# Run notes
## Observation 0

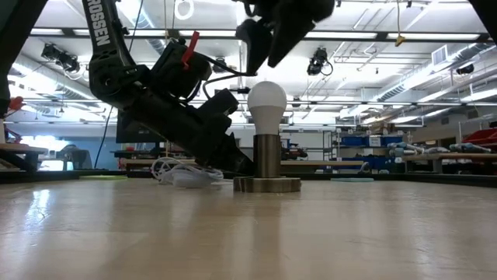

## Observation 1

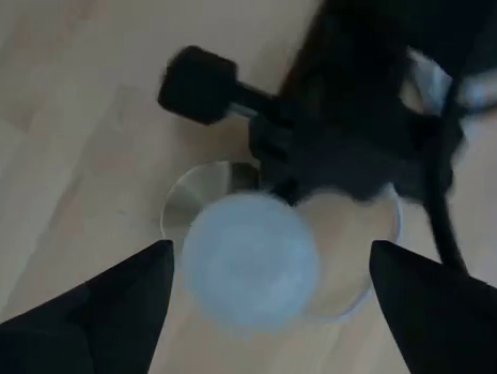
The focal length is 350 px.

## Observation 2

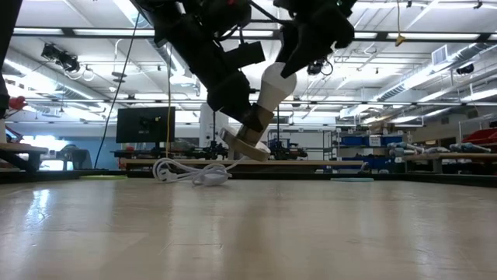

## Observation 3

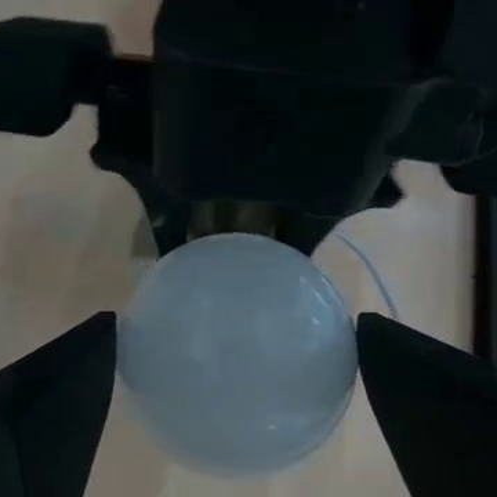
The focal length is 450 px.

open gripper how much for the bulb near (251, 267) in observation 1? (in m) Approx. 0.059 m.
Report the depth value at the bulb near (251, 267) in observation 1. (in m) Approx. 0.144 m.
